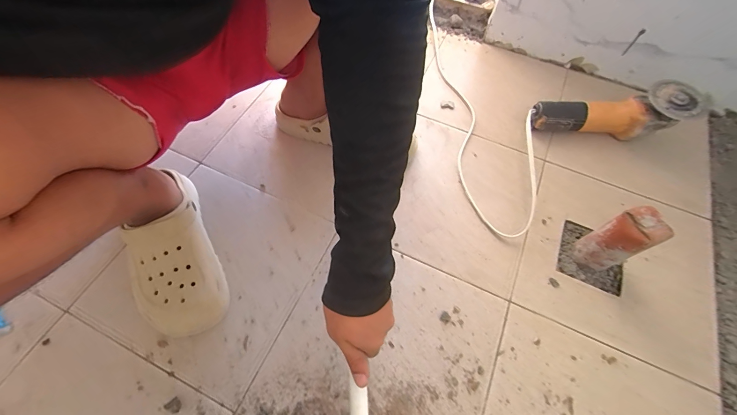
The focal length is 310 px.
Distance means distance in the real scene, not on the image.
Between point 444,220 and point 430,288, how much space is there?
12.5 centimetres

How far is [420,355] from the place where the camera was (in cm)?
44.6

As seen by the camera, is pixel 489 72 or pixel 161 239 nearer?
pixel 161 239

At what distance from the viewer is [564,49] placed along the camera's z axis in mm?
691

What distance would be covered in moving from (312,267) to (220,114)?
1.250ft

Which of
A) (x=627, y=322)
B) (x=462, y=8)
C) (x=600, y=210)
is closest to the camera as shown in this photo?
(x=627, y=322)

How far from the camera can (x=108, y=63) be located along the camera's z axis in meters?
0.221

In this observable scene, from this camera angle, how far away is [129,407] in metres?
0.403

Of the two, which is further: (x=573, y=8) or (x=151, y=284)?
(x=573, y=8)

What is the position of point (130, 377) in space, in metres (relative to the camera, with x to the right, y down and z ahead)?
(-0.323, 0.231, 0.422)

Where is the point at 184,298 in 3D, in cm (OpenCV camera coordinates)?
(-24.7, 12.2, 41.8)

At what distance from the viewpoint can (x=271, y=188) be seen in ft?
1.857

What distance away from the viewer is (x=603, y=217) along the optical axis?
54.0 centimetres

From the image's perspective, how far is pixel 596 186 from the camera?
582mm

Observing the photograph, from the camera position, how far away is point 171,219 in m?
0.442

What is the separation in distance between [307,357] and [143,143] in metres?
0.336

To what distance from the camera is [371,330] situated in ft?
1.051

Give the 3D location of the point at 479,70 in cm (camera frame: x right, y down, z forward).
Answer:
(25.1, -31.0, 70.5)

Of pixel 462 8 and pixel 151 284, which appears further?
pixel 462 8

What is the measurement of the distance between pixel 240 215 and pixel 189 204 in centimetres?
8.7

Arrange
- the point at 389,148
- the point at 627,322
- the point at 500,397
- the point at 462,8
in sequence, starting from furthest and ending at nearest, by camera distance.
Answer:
the point at 462,8
the point at 627,322
the point at 500,397
the point at 389,148

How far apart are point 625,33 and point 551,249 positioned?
45.1 centimetres

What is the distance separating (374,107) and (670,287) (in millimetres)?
566
